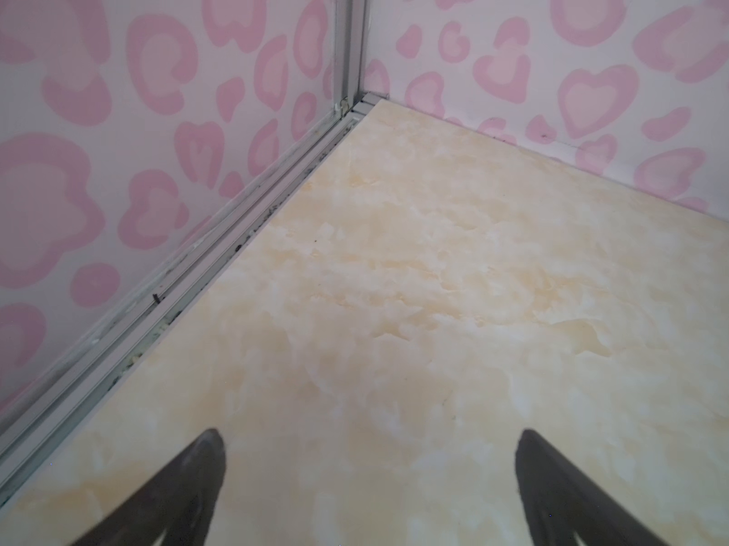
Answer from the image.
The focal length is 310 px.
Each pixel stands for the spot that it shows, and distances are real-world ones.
The spot at pixel (74, 179) and the spot at pixel (369, 63) sit about 36.3 cm from each other.
Going straight from the spot at pixel (492, 484) to the spot at pixel (48, 376) covers 30.7 cm.
Checking the spot at pixel (48, 376) against the spot at pixel (424, 492), the farther from the camera turns out to be the spot at pixel (48, 376).
